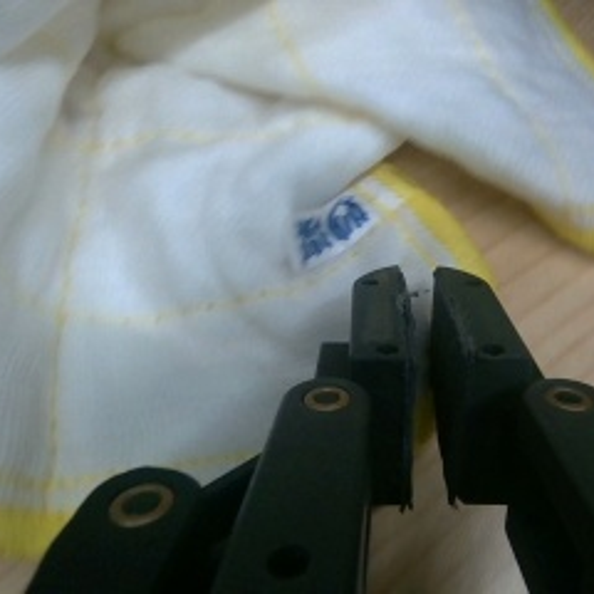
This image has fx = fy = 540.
dist the cloth at pixel (127, 201) to the small blue-printed label at pixel (332, 228)? approx. 4.2cm
How long is the small blue-printed label at pixel (332, 228), measured along its longest visible side? approx. 1.6cm
